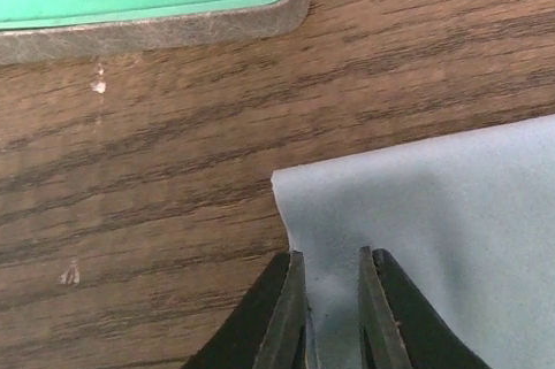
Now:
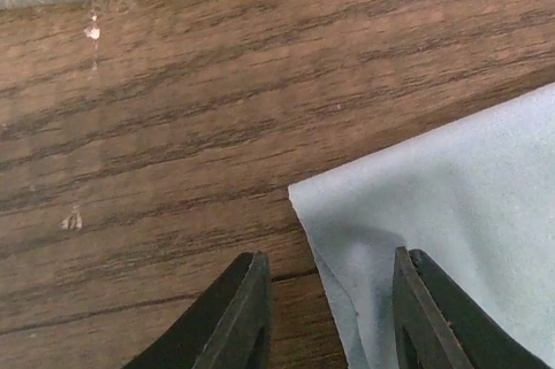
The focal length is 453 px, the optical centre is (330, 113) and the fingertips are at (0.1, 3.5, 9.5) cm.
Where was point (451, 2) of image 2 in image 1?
[454, 61]
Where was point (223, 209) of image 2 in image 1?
[217, 270]
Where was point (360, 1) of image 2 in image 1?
[361, 59]
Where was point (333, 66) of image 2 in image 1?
[331, 125]
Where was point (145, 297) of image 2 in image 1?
[136, 357]
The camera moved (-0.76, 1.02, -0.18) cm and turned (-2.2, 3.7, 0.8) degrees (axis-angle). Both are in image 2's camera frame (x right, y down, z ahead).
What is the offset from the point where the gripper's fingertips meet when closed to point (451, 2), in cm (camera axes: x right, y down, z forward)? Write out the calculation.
Same point in image 1: (454, 61)
Lens distortion: small
With the camera's turn undone = (454, 61) rotated by (2.2, -3.7, -0.8) degrees = (423, 43)
Disparity in y = 43 − 2 = 41 px
Pixels from centre = 43 − 113 = -70 px
Depth = (focal length × move down − pixels from centre × move ahead) ÷ disparity = (453 × 1.02 − (-70) × (-0.18)) ÷ 41 = (462.06 − 12.6) ÷ 41 = 449.46 ÷ 41 = 11.0 cm
Right of the camera = (x − centre x) × depth ÷ focal length = (451 − 330) × 11.0 ÷ 453 = 2.9 cm
Down from the camera = (y − centre y) × depth ÷ focal length = (2 − 113) × 11.0 ÷ 453 = -2.7 cm
Offset = (right, down, depth) − fingertips = (2.9, -2.7, 11.0) − (0.1, 3.5, 9.5) = (2.8, -6.2, 1.5) cm
If I closed now, would that point be between the fingertips? no
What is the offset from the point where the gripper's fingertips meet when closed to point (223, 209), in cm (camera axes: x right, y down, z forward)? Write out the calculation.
Same point in image 1: (217, 270)
Lens distortion: small
With the camera's turn undone = (217, 270) rotated by (2.2, -3.7, -0.8) degrees = (189, 255)
Disparity in y = 255 − 209 = 46 px
Pixels from centre = 255 − 113 = 142 px
Depth = (focal length × move down − pixels from centre × move ahead) ÷ disparity = (453 × 1.02 − 142 × (-0.18)) ÷ 46 = (462.06 − (-25.56)) ÷ 46 = 487.62 ÷ 46 = 10.6 cm
Right of the camera = (x − centre x) × depth ÷ focal length = (223 − 330) × 10.6 ÷ 453 = -2.5 cm
Down from the camera = (y − centre y) × depth ÷ focal length = (209 − 113) × 10.6 ÷ 453 = 2.2 cm
Offset = (right, down, depth) − fingertips = (-2.5, 2.2, 10.6) − (0.1, 3.5, 9.5) = (-2.6, -1.3, 1.1) cm
If I closed now, would that point be between the fingertips? maybe
